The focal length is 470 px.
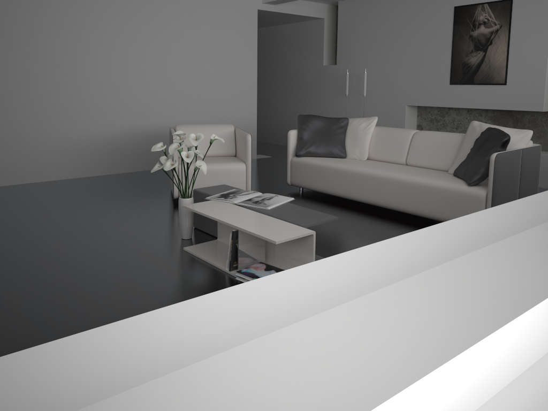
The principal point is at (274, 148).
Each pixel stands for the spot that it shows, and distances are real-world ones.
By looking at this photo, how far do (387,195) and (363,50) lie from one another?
12.3 feet

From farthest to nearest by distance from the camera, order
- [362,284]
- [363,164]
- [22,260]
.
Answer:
[363,164]
[22,260]
[362,284]

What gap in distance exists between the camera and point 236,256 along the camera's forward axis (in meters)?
2.84

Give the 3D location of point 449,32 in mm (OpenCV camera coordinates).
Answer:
(2298, -1522, 6179)

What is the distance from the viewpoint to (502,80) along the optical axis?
5675 mm

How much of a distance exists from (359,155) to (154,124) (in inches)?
111

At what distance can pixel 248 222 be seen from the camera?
2.82 meters

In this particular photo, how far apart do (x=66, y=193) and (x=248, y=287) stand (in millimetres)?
4760

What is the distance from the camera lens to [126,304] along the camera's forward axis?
244 cm

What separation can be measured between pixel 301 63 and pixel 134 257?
5983mm

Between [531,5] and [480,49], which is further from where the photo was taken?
[480,49]

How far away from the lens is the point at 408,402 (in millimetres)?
315

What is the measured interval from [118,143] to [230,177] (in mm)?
2123

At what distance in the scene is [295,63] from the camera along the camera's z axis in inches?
338

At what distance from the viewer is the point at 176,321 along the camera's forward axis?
0.52m

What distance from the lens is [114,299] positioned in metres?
2.49

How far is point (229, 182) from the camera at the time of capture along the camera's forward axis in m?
4.56

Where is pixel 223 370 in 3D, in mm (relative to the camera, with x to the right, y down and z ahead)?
(-35, 155, 330)

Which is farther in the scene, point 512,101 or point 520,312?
point 512,101

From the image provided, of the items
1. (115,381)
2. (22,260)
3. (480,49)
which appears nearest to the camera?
(115,381)

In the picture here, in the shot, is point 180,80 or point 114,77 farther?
point 180,80

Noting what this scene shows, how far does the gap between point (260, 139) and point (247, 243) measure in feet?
22.2

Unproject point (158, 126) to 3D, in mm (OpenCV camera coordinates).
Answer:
(-1536, -298, 6277)
